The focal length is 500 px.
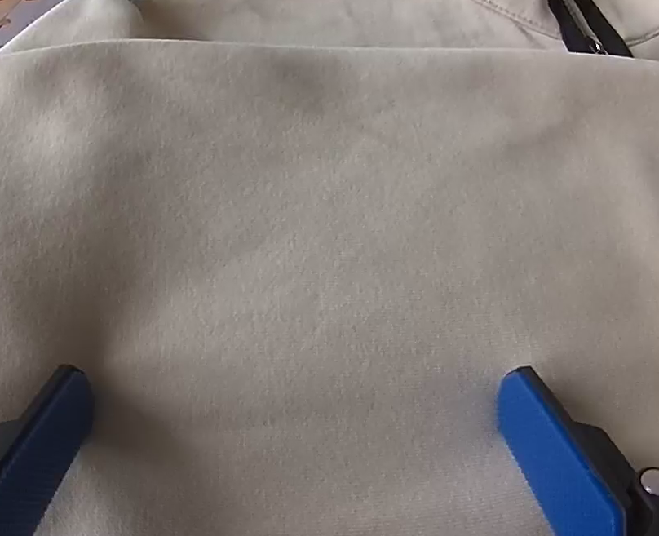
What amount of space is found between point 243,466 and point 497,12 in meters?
0.187

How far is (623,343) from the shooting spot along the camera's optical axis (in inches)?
4.72

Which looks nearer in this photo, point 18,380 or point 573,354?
point 18,380

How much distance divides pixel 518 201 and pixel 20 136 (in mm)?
147

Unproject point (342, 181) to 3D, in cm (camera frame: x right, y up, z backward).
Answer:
(0.4, 2.3, -13.5)

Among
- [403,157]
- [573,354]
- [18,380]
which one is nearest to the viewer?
[18,380]

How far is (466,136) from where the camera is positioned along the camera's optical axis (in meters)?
0.146

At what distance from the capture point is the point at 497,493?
101 mm

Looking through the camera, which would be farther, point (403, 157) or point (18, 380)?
point (403, 157)

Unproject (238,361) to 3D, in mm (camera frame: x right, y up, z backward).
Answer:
(-20, -21, -108)

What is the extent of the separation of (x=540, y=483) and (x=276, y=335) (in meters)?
0.066

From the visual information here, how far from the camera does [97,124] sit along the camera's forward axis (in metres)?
0.130

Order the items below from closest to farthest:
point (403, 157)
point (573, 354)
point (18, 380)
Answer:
1. point (18, 380)
2. point (573, 354)
3. point (403, 157)

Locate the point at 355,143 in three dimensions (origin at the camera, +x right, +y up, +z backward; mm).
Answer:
(8, 36, -141)

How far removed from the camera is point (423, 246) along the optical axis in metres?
0.127

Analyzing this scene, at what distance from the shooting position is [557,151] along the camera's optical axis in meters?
0.145

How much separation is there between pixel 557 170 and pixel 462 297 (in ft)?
0.189

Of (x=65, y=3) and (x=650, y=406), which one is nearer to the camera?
(x=650, y=406)

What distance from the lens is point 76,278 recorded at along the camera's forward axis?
108mm

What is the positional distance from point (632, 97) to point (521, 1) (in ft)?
0.202

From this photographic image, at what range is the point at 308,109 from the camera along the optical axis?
0.477 feet

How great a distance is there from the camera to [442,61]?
0.513 ft

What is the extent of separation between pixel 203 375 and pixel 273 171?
0.058m
